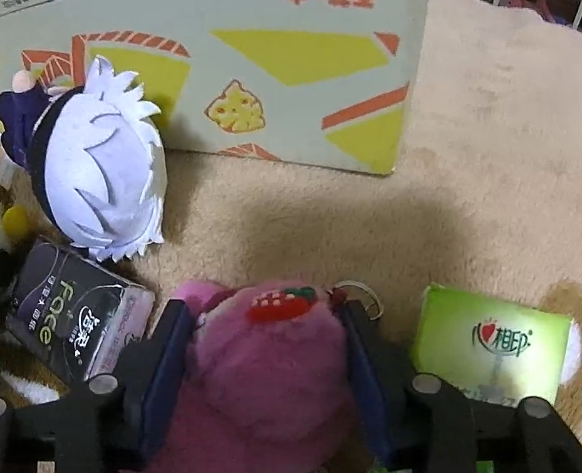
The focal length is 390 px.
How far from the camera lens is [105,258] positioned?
0.147 meters

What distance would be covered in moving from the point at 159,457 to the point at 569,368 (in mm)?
149

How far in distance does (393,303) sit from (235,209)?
0.244 feet

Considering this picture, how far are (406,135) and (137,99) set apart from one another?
11.9 centimetres

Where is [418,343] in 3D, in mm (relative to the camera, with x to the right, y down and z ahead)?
(38, 32, 108)

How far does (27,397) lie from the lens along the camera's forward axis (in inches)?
5.28

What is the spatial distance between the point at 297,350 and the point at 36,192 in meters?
0.120

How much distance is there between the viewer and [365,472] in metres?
0.115

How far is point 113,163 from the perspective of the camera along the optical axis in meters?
0.117

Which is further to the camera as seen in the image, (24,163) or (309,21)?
(24,163)

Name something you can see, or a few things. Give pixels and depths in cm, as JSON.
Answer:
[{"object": "black tissue pack", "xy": [72, 322], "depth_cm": 12.2}, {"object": "cardboard box", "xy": [266, 46], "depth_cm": 11.0}, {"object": "green tissue pack", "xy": [485, 353], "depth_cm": 10.0}, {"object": "pink plush bear", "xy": [259, 391], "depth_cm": 9.1}]

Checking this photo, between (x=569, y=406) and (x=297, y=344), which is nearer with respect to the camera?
(x=297, y=344)

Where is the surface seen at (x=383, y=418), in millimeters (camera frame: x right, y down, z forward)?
(19, 37, 71)

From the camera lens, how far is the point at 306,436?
98mm

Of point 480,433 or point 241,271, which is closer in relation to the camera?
point 480,433

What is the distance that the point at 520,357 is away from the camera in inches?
3.84

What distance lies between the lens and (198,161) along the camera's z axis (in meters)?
0.173

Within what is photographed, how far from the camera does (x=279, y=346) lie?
3.62 inches
